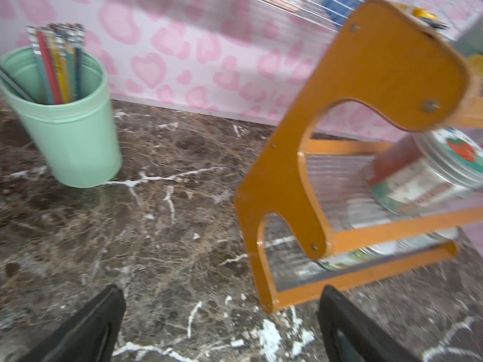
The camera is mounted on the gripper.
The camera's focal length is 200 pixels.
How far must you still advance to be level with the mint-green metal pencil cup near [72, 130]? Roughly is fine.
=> 17 cm forward.
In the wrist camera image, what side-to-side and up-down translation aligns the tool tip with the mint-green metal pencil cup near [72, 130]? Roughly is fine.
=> Adjust 17 cm to the left and 3 cm up.
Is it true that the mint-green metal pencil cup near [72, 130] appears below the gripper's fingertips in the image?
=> No.
